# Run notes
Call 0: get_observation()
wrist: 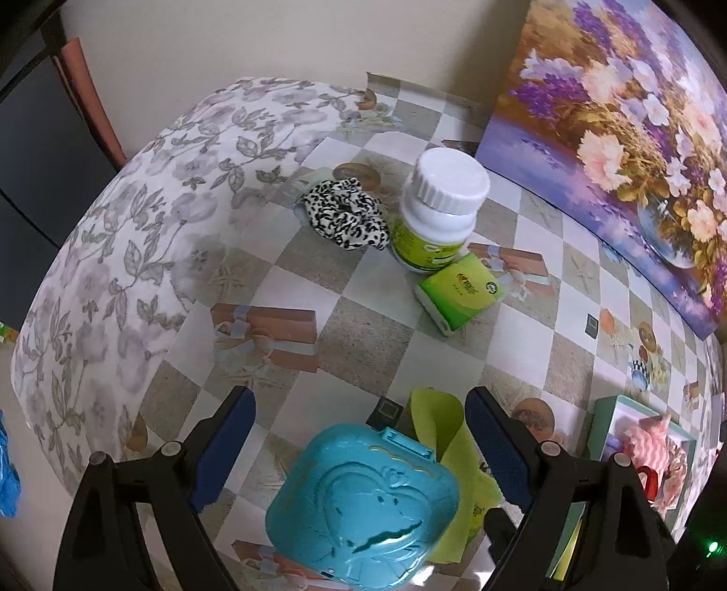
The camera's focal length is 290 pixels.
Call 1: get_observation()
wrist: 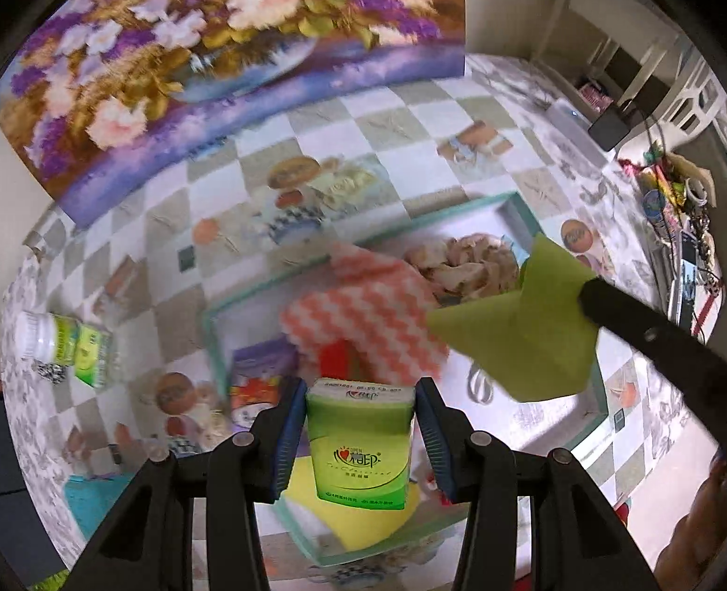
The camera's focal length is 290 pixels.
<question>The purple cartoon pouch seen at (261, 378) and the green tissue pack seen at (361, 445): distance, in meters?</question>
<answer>0.098</answer>
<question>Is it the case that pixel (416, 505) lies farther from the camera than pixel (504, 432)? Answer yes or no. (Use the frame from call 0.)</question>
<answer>yes</answer>
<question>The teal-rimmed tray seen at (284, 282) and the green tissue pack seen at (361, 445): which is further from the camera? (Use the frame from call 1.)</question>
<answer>teal-rimmed tray</answer>
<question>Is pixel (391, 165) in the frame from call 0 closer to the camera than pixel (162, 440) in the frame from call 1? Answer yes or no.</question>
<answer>no</answer>
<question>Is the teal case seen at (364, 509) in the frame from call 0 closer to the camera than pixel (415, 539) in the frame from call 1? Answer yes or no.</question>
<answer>yes</answer>
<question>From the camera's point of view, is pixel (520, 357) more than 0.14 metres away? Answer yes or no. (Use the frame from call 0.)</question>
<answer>yes</answer>
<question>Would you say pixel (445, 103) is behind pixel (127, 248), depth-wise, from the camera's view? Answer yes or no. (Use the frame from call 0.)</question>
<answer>yes</answer>
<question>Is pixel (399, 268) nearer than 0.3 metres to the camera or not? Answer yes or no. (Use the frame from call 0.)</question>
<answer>yes</answer>
